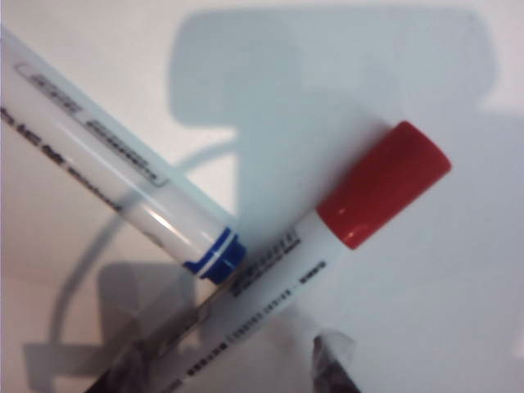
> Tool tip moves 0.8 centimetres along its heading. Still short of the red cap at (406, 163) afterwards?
yes
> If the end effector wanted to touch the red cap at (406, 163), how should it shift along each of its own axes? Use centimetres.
4.2 centimetres to the right, 4.2 centimetres up and 1.9 centimetres forward
